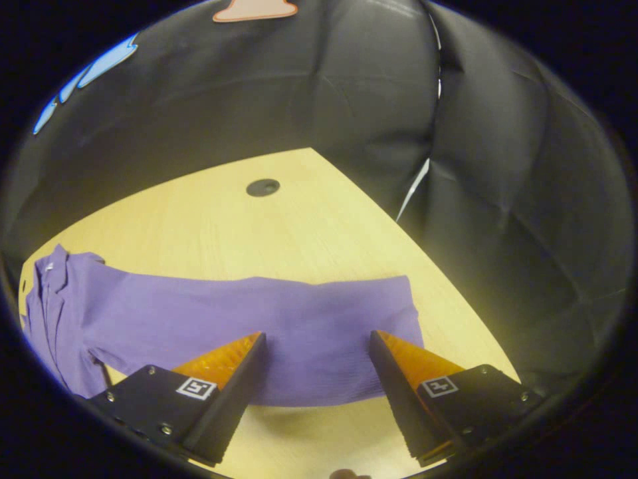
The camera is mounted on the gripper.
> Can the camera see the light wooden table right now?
Yes
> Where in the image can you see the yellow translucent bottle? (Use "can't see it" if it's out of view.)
can't see it
